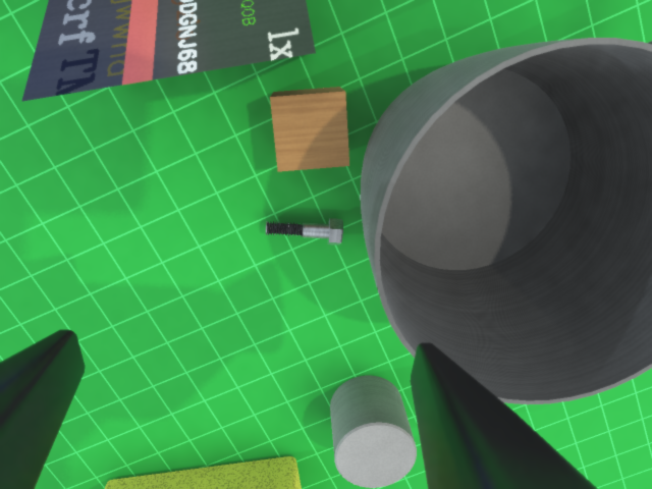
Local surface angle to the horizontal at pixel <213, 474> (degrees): 90°
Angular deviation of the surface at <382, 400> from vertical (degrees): 0°
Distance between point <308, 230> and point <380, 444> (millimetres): 89 millimetres
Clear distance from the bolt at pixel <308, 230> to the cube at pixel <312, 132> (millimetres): 23 millimetres
